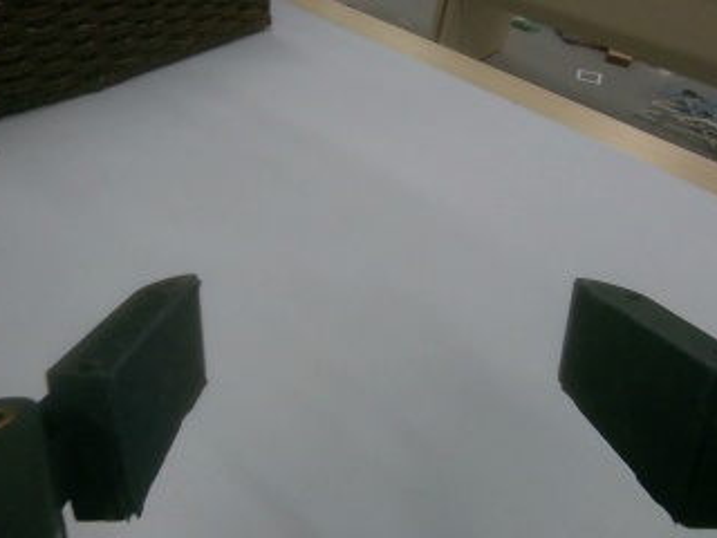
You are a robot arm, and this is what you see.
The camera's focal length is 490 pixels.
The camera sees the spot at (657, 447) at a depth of 3.1 in.
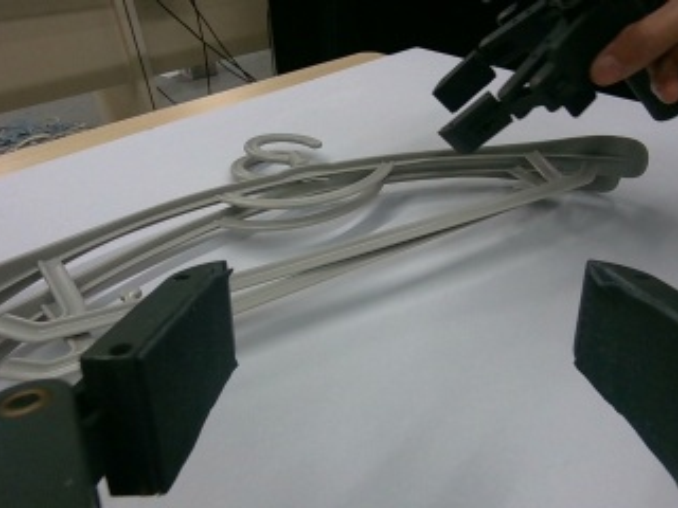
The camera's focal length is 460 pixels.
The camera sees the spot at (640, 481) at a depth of 6.8 in.
